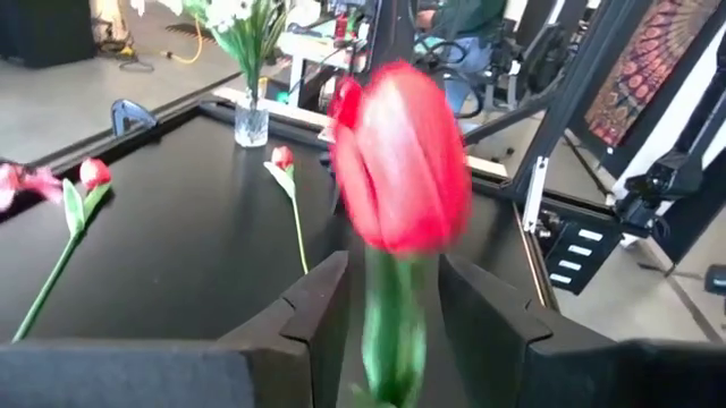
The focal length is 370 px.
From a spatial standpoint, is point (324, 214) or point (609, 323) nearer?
point (324, 214)

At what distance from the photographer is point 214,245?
0.488m

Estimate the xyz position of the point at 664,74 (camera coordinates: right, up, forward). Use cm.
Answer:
(228.3, 101.6, 277.7)

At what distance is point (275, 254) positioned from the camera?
50.0cm

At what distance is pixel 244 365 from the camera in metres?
0.034

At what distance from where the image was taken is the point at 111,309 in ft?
1.246

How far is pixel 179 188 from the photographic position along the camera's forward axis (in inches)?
22.72

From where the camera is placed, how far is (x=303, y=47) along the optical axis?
5.745ft

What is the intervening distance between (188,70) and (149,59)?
16.97 inches

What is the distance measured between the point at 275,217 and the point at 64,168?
31.3 centimetres

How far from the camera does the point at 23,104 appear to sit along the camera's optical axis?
93.06 inches

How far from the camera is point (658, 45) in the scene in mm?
2867

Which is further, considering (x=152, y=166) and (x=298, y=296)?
(x=152, y=166)

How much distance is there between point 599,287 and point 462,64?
4.750 ft

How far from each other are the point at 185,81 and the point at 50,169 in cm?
318.8

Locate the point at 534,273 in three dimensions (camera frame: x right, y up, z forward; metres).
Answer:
(0.272, -0.107, 0.588)

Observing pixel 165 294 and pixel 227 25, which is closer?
pixel 165 294
